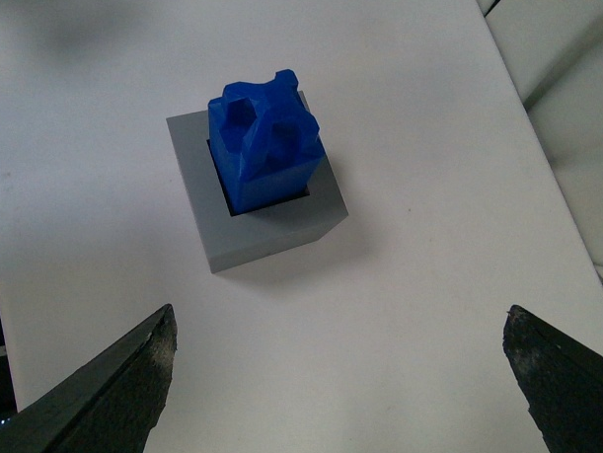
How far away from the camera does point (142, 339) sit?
82 mm

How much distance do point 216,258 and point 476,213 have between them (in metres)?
0.258

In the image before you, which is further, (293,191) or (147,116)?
(147,116)

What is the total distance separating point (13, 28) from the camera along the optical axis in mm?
319

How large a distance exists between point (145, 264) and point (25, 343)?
0.092 meters

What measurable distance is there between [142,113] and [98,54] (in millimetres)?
65

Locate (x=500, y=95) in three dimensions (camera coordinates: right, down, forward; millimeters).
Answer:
(214, -141, 419)

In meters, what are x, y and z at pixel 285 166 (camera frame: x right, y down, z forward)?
(-0.008, -0.029, 0.190)

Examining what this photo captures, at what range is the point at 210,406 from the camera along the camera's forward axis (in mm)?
277

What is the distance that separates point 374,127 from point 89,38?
26.0 centimetres

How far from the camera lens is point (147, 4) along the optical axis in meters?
0.353

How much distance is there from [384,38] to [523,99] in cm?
16.2

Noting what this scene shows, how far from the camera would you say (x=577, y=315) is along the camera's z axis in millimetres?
368

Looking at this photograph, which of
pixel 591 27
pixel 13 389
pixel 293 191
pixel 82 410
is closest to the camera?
pixel 82 410

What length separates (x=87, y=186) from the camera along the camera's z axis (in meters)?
0.298

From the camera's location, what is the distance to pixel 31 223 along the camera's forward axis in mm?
282

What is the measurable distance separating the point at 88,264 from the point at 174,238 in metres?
0.063

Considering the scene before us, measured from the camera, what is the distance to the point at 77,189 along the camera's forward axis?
0.969ft

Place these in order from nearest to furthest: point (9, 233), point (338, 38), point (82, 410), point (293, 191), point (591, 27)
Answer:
point (82, 410) < point (293, 191) < point (9, 233) < point (591, 27) < point (338, 38)

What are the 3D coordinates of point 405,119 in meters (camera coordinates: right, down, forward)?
(0.100, -0.103, 0.380)

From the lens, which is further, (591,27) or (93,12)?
(93,12)

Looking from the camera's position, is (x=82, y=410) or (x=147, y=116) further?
(x=147, y=116)

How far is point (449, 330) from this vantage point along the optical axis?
333 millimetres
